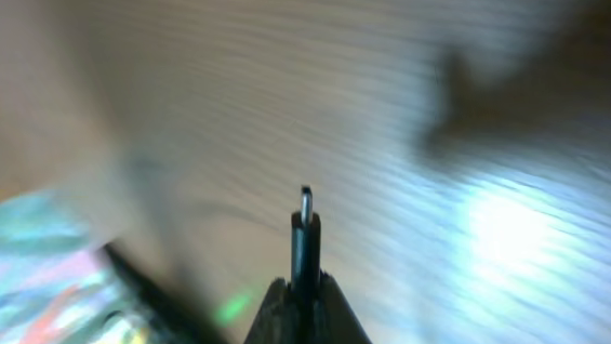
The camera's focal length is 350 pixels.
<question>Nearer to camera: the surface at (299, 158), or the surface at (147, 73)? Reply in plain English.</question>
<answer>Closer: the surface at (299, 158)</answer>
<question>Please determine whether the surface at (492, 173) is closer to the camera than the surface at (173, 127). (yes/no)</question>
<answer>Yes.</answer>
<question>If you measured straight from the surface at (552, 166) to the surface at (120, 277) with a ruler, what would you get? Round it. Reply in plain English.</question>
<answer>Approximately 46 centimeters.</answer>
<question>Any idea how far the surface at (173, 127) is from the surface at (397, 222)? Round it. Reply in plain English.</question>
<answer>Looks like 13 centimeters.</answer>
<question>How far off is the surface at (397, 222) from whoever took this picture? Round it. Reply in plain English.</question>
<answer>Roughly 12 centimeters from the viewpoint.</answer>
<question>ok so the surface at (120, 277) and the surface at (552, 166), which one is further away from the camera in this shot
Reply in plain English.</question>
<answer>My answer is the surface at (120, 277).</answer>
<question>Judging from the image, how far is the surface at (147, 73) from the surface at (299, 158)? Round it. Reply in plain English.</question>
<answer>Straight line: 10 centimeters.</answer>
